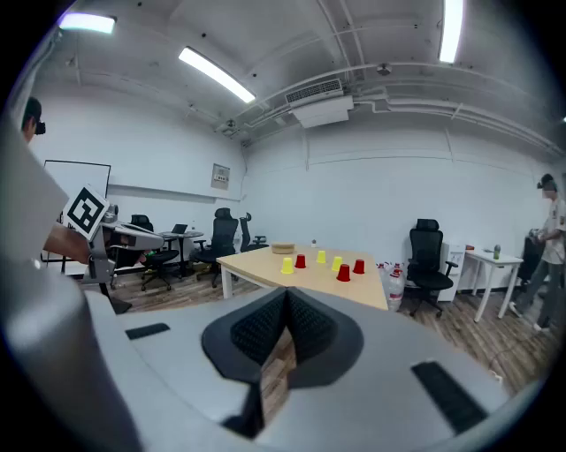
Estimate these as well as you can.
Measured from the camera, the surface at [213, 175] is 2.66 m away.
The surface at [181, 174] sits 2.08 m from the camera.
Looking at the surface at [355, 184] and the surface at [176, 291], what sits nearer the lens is the surface at [176, 291].
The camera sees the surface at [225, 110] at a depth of 2.07 m.
